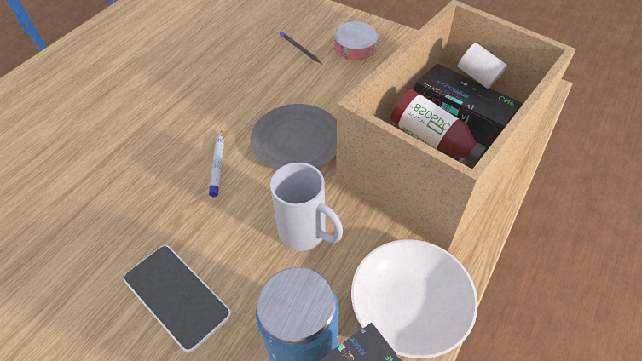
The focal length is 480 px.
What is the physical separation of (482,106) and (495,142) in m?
0.147

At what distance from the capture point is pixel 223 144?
790mm

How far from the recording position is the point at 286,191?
66.2cm

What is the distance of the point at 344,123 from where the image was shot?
63.0 cm

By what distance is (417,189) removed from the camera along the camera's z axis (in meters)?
0.619

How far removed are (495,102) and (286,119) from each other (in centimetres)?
34.1

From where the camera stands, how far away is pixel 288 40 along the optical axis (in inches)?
37.68

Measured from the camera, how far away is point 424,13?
2214 millimetres

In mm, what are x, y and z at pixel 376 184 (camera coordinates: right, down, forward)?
(79, 6, 675)

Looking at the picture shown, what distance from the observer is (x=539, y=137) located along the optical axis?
79.7 cm

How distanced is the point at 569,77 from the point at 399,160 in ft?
5.463

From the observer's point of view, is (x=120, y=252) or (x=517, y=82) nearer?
(x=120, y=252)

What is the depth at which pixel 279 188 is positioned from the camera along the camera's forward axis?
0.641 m

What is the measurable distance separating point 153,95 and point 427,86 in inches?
19.24

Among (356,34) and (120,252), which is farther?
(356,34)

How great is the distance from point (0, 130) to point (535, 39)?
0.878 metres

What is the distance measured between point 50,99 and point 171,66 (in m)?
0.218

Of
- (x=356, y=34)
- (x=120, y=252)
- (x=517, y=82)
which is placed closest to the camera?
(x=120, y=252)

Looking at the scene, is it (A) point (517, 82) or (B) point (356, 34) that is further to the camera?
(B) point (356, 34)

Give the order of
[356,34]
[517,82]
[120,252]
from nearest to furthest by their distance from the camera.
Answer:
[120,252] → [517,82] → [356,34]

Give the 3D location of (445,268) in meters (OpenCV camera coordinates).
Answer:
(0.167, 0.118, 0.633)

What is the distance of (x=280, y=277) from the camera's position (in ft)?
1.648

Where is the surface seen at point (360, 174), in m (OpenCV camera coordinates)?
(0.057, -0.008, 0.687)
